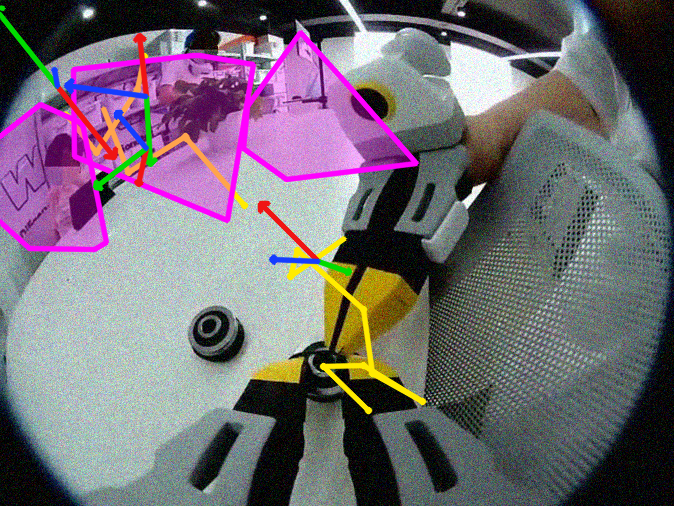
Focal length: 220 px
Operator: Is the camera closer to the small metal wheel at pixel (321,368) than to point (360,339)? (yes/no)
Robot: no
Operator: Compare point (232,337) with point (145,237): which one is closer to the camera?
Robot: point (232,337)
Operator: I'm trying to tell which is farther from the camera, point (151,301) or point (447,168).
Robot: point (151,301)
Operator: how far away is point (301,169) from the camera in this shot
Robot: approximately 0.405 m
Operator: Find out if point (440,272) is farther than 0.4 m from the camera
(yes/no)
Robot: no
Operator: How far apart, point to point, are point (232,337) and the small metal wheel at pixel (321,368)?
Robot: approximately 0.065 m
